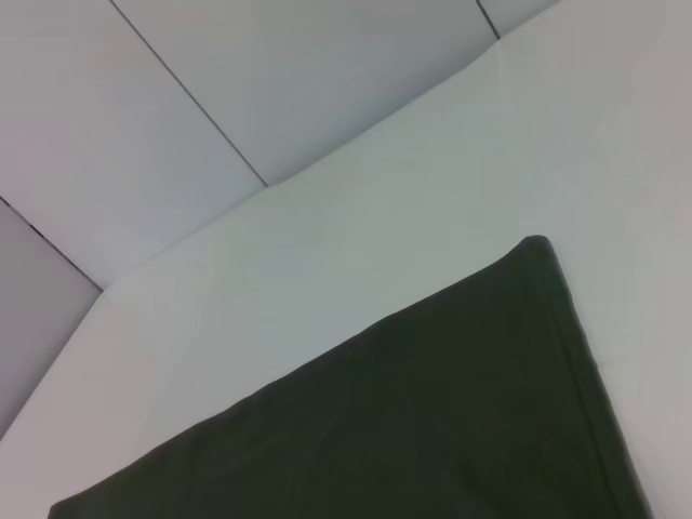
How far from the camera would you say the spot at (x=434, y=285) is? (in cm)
52
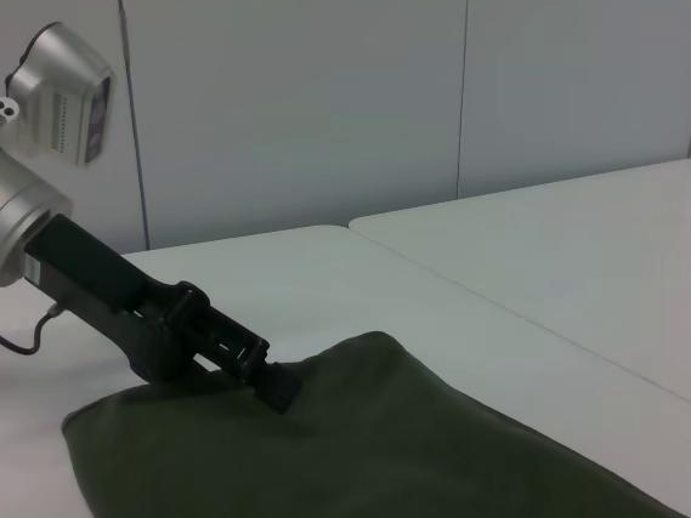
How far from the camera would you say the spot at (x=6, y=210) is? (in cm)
42
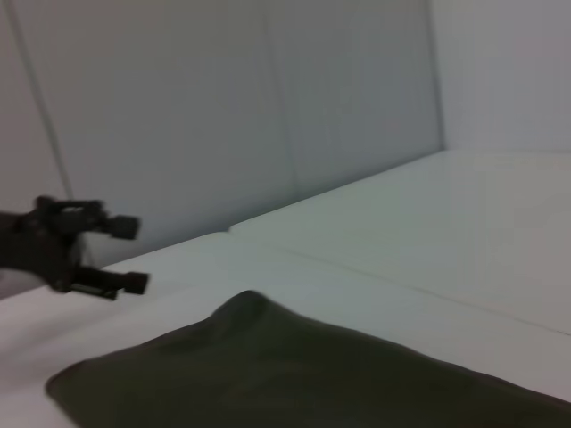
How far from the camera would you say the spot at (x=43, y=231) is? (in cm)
49
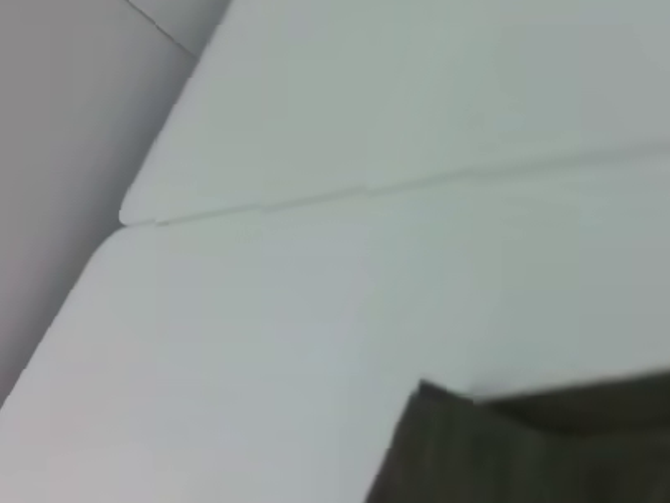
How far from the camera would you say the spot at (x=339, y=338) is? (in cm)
52
